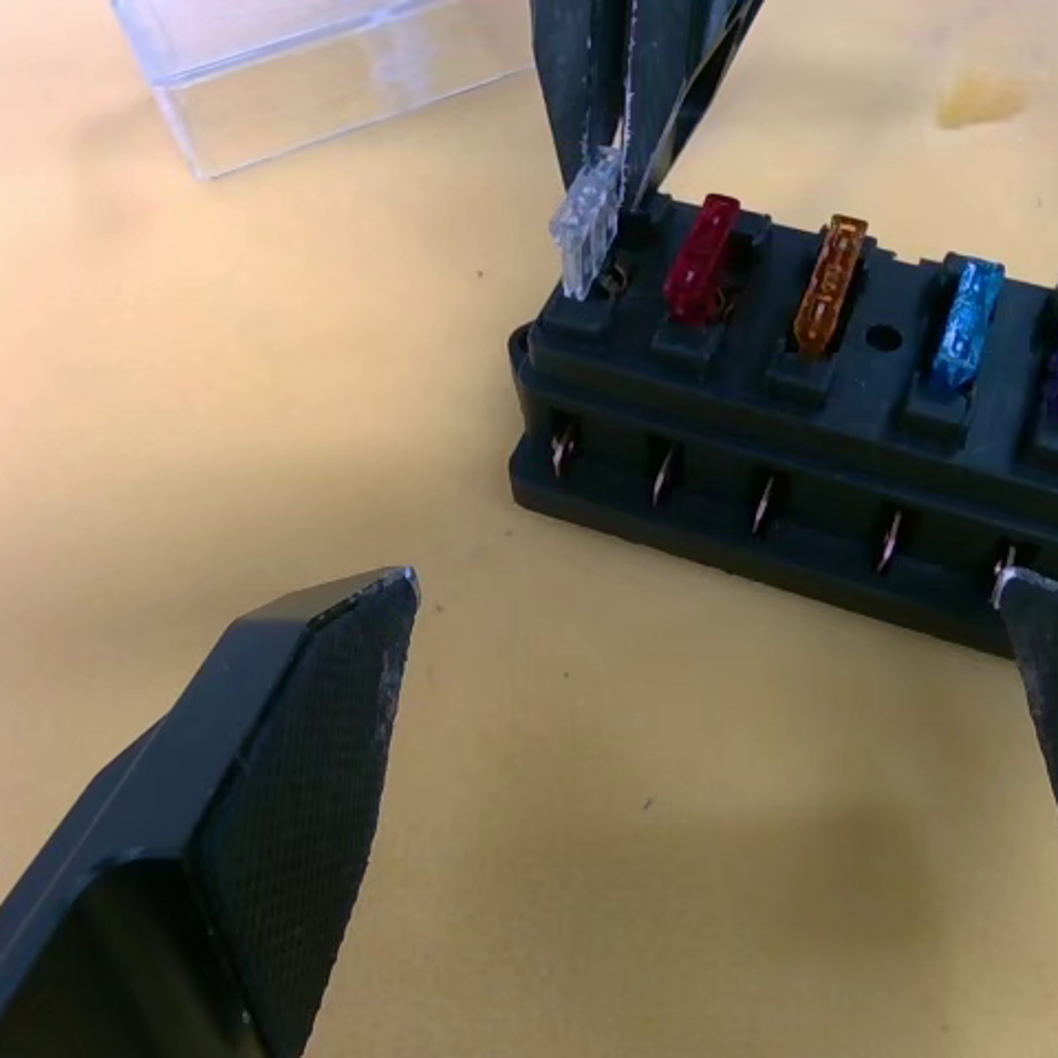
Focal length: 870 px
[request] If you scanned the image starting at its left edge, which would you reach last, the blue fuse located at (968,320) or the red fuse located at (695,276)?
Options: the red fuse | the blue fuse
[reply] the blue fuse
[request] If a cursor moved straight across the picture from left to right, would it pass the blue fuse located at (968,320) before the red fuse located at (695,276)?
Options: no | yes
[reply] no
